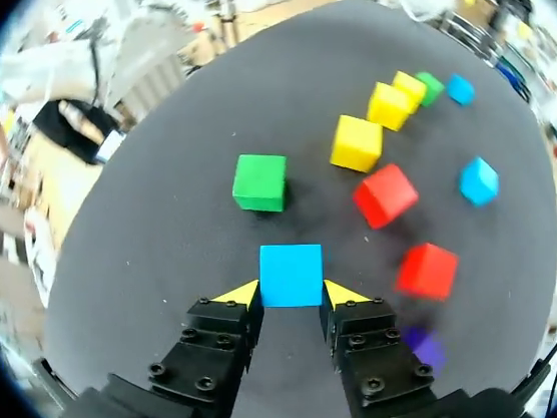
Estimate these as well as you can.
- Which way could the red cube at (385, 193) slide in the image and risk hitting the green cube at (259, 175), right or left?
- Left.
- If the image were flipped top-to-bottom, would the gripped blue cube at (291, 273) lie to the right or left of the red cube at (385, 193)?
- Left.
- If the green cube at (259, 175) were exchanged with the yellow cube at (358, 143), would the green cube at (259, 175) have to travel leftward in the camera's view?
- No.
